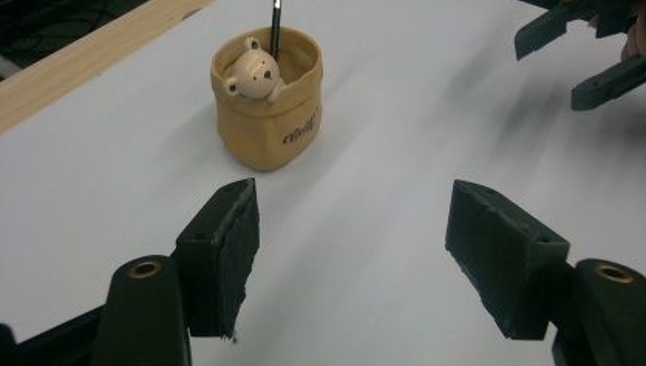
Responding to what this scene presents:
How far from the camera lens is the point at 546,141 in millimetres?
305

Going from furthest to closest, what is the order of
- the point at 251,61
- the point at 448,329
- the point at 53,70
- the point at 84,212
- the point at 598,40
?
the point at 598,40, the point at 53,70, the point at 84,212, the point at 448,329, the point at 251,61

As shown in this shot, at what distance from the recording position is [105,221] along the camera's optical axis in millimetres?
243

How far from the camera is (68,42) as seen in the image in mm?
1369

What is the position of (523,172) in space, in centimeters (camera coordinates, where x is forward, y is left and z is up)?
(28.4, -17.1, 0.9)

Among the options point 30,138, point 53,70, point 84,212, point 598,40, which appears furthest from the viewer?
point 598,40

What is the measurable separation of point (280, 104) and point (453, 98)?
0.643ft

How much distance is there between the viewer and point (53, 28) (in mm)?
1410

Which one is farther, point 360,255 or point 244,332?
point 360,255

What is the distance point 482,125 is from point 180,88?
0.954 ft

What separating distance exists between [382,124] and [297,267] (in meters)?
0.15

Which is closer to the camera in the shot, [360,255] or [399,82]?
[360,255]

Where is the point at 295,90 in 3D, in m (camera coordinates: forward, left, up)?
(0.222, 0.018, 0.061)

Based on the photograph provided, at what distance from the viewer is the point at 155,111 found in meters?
0.30

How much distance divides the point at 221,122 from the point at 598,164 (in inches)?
12.70

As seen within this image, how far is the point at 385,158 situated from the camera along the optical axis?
28.6cm

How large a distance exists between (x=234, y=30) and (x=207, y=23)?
32 millimetres

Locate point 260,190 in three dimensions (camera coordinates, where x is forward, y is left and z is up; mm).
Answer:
(264, 49, -6)

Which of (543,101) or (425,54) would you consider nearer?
(543,101)

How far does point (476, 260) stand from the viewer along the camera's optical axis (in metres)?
0.09

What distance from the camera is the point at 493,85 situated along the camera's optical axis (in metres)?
0.34

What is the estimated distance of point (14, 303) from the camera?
0.21 metres

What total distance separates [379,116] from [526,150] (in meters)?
0.13
